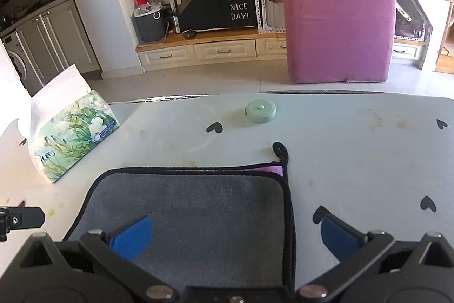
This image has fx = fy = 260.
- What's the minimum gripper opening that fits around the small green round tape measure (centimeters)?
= 5.1
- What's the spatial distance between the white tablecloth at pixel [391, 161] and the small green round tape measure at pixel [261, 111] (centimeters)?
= 22.3
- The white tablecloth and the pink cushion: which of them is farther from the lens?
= pink cushion
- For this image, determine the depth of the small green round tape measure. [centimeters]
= 42.7
